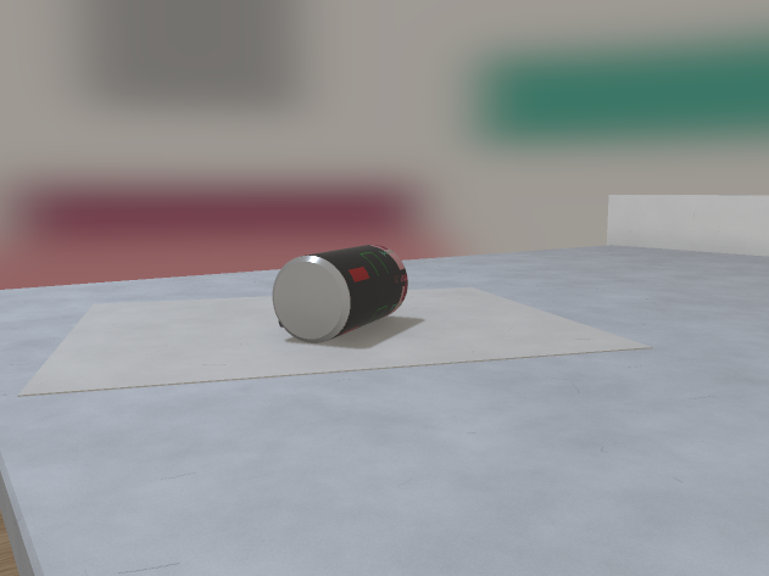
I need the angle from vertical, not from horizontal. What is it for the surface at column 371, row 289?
8 degrees.
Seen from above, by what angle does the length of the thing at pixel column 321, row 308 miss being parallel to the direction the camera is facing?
24 degrees.
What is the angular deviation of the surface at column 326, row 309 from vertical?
0 degrees.
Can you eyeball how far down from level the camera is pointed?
8 degrees.
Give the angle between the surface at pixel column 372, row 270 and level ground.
58 degrees.
